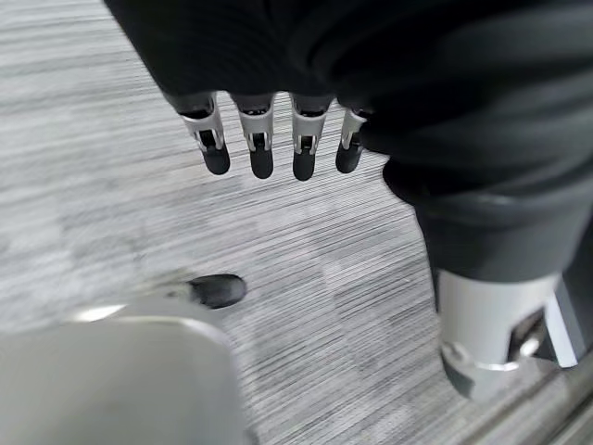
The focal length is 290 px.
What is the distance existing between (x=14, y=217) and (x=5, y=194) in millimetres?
45

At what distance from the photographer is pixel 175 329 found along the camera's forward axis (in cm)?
22.1

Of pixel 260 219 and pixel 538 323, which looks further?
pixel 260 219

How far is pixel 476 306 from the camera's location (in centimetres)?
7.2

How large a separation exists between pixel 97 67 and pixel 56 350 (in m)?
0.63

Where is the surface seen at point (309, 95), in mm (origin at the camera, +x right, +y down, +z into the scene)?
(2, -47, 95)

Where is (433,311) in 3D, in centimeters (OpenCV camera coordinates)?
(34.6, 19.0, 76.7)

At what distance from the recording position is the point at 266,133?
0.507 feet

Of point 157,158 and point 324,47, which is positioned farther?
point 157,158

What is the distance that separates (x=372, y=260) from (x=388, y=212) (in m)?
0.14

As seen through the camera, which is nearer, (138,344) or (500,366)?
(500,366)

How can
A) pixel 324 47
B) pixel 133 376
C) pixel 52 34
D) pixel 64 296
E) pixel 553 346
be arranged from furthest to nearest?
pixel 553 346, pixel 52 34, pixel 64 296, pixel 133 376, pixel 324 47

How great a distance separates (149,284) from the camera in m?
0.56

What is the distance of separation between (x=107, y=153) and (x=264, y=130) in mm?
565

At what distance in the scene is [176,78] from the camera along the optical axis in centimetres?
8.1

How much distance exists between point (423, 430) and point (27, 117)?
1082 mm

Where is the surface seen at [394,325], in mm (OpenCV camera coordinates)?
(229, 216, 723)

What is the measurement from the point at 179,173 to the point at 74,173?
0.601ft

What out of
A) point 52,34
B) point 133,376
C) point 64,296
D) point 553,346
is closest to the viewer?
point 133,376

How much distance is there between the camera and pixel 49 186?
1.755 ft

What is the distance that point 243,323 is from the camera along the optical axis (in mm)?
610

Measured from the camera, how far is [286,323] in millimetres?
639

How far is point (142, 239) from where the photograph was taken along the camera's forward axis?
1.871 feet
